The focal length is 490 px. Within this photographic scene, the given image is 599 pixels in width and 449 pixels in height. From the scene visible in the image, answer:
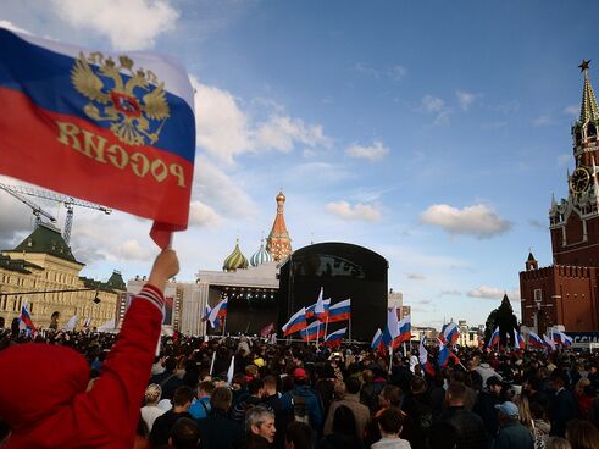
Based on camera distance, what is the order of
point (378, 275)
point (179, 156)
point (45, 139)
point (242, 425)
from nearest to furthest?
point (45, 139) → point (179, 156) → point (242, 425) → point (378, 275)

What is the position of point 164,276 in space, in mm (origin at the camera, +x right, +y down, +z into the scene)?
(-654, 251, 2344)

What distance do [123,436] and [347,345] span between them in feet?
117

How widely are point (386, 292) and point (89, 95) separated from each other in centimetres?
4235

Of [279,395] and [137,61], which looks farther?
[279,395]

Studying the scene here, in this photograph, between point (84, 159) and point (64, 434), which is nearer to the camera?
point (64, 434)

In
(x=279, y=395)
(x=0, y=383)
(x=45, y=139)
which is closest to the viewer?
(x=0, y=383)

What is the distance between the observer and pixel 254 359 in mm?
12376

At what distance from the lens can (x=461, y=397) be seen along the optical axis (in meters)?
6.07

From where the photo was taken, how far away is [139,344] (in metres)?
2.01

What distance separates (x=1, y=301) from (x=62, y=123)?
264ft

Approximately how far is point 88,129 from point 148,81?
54 centimetres

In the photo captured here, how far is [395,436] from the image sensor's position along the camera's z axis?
15.5 feet

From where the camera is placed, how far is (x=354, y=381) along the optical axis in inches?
280

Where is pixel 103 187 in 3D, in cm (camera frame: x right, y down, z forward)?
(-102, -19, 250)

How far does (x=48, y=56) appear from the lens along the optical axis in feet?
8.17

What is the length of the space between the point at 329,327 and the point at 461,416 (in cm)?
3497

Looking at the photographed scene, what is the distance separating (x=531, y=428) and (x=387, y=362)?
36.1 ft

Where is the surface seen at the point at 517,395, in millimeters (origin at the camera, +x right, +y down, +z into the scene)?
(3039, 2395, 7061)

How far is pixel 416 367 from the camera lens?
12.8 metres

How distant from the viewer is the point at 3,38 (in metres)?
2.31

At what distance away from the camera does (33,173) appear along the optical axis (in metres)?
2.24

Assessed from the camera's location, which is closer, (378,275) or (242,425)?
(242,425)
